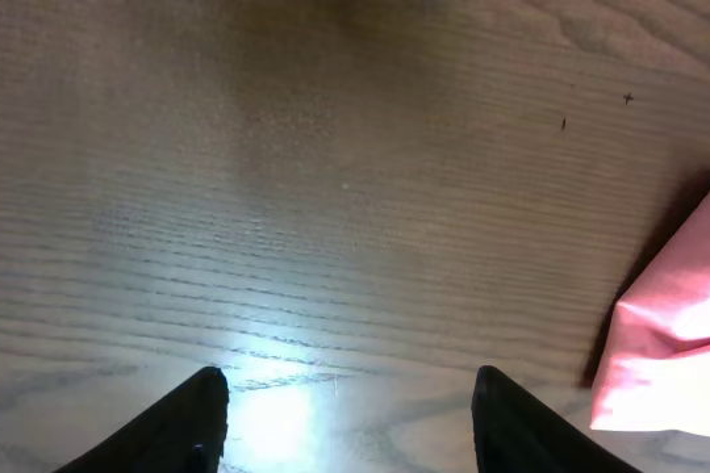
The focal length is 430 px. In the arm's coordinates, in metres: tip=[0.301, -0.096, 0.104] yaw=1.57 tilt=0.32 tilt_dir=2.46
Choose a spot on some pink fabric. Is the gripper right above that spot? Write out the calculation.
Pink fabric: at (676, 379)
Where the gripper would land: (290, 259)
Offset right in the image ≈ 0.215 m
Offset up in the image ≈ -0.073 m
Image right, in the arm's axes = (cos(yaw), sin(yaw)) = (cos(1.57), sin(1.57)) = (0.001, 1.000)
Image up, in the arm's axes = (-sin(yaw), cos(yaw)) = (-1.000, 0.001)
Move = offset right × image right + offset up × image up = 0.215 × (0.001, 1.000) + (-0.073) × (-1.000, 0.001) = (0.073, 0.215) m
New position = tip + move = (0.301, -0.096) + (0.073, 0.215) = (0.374, 0.119) m
Length of the move = √(0.073² + 0.215²) = 0.227 m
Lined up (within 0.02 m)? 0.227 ≥ 0.02, so no
